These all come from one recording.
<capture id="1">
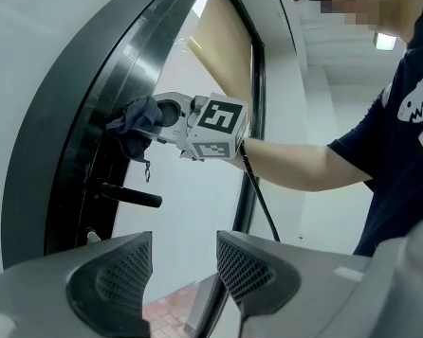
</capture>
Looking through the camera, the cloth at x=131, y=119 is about 189 mm away.
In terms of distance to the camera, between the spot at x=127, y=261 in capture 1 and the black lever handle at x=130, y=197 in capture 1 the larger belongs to the black lever handle at x=130, y=197 in capture 1.
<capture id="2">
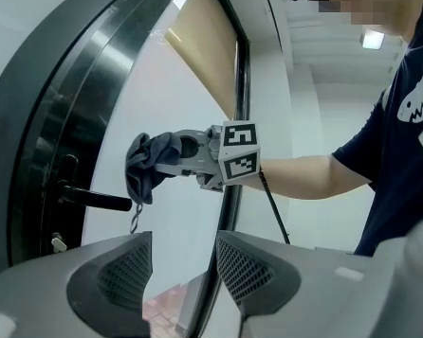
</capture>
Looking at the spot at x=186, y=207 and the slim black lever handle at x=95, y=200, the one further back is the spot at x=186, y=207.
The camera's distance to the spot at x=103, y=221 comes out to 233 mm.
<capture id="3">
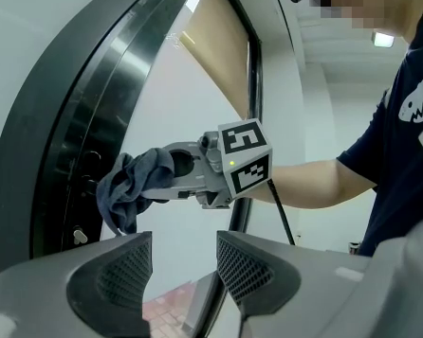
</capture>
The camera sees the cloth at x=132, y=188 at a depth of 153 mm.
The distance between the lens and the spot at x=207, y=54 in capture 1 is 452 mm.
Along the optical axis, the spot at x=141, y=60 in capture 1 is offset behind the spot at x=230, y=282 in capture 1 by 170 mm.
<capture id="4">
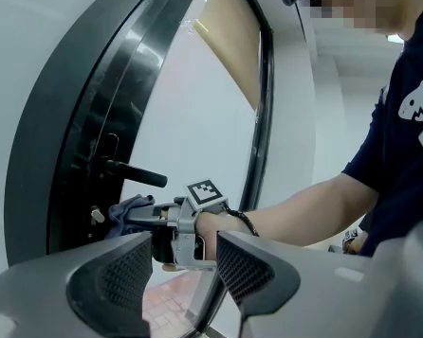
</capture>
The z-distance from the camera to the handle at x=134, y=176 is 208 mm.
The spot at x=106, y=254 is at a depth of 46 mm.
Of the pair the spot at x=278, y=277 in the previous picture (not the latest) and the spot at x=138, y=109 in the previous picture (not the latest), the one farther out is the spot at x=138, y=109 in the previous picture (not the latest).
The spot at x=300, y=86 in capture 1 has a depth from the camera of 948 mm.
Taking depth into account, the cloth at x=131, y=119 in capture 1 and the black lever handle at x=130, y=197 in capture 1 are 126 mm apart.
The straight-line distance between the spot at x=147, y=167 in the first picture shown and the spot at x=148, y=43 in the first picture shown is 309 mm.
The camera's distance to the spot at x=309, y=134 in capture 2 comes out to 1439 mm.
